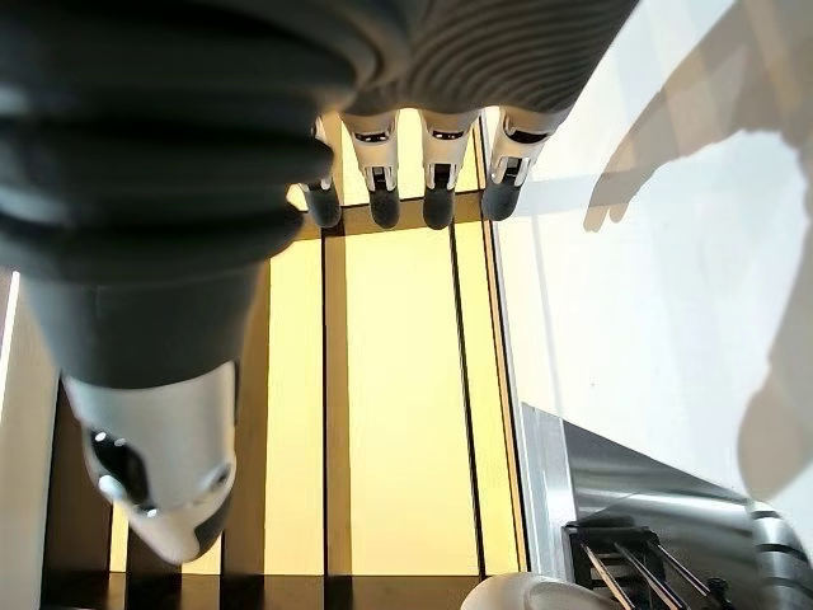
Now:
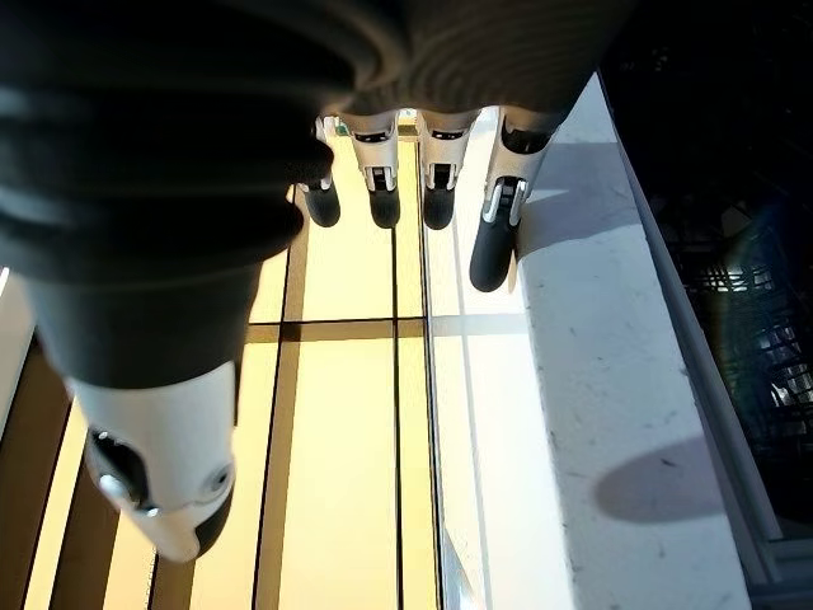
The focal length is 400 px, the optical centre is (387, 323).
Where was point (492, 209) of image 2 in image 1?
moved
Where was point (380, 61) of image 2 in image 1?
on the gripper
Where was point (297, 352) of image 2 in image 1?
[343, 249]
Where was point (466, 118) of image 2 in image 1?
on the gripper
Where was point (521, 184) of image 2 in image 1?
moved
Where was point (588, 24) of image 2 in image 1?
on the gripper
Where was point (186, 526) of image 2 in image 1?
on the gripper
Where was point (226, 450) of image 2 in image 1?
on the gripper
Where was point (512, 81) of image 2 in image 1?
on the gripper
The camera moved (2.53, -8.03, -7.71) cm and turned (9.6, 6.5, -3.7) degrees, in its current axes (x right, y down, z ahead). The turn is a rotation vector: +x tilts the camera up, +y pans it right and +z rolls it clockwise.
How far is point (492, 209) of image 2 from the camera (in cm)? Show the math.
Same point in image 1: it moved, so can't triangulate
Estimated depth ≈ 10.7 cm
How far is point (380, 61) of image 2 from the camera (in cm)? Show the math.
Same point in image 1: it moves with the camera, so can't triangulate
Estimated depth ≈ 5.9 cm
